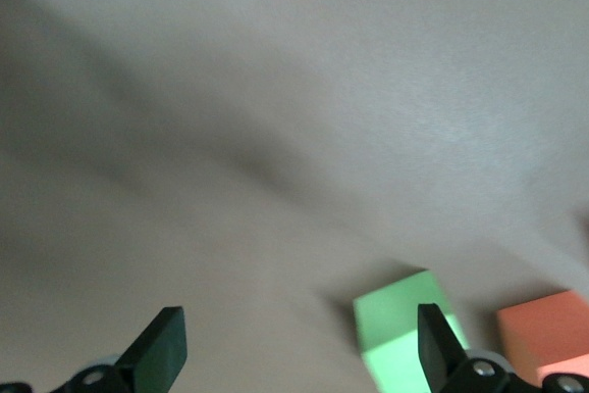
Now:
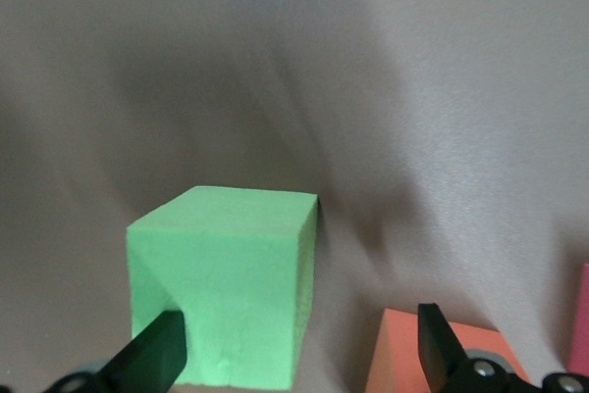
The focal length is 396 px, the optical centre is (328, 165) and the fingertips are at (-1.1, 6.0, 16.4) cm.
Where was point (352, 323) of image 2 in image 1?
[483, 328]
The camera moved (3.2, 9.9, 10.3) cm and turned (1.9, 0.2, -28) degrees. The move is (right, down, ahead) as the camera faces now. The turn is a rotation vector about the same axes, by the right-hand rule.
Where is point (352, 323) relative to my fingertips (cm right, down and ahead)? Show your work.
Same point in image 1: (483, 328)
Lens distortion: small
Corrected for the turn = (483, 328) rotated by (-1.9, -0.2, 28) degrees = (385, 398)
Parallax in y = 398 - 323 = 75 px
Pixels from centre = 398 - 165 = 233 px
Depth = (focal length * move down - pixels from centre * move ahead) / parallax = (396 * 9.9 - 233 * 10.3) / 75 = (3920.4 - 2399.9) / 75 = 1520.5 / 75 = 20.3 cm
Right of the camera = (x - centre x) * depth / focal length = (352 - 328) * 20.3 / 396 = 1.2 cm
Down from the camera = (y - centre y) * depth / focal length = (323 - 165) * 20.3 / 396 = 8.1 cm
Offset = (right, down, depth) - fingertips = (1.2, 8.1, 20.3) - (-1.1, 6.0, 16.4) = (2.3, 2.1, 3.9) cm
Between the fingers? no
